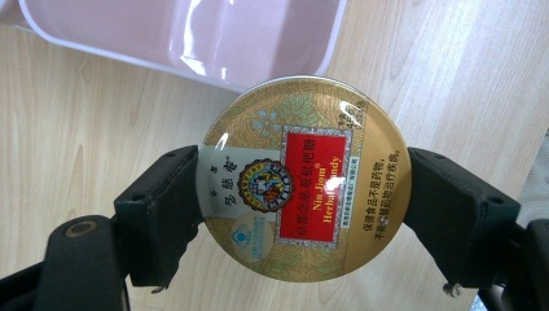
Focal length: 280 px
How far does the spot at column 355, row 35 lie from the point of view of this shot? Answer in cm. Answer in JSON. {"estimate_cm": 24.0}
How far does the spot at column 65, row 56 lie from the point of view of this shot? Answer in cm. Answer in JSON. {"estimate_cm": 28.8}
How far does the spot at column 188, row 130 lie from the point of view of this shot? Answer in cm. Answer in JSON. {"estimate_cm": 27.9}
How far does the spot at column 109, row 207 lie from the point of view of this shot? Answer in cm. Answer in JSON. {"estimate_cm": 30.7}
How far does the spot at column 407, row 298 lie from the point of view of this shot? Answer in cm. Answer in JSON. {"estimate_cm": 26.8}
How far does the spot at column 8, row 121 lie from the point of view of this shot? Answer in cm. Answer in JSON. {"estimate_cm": 30.9}
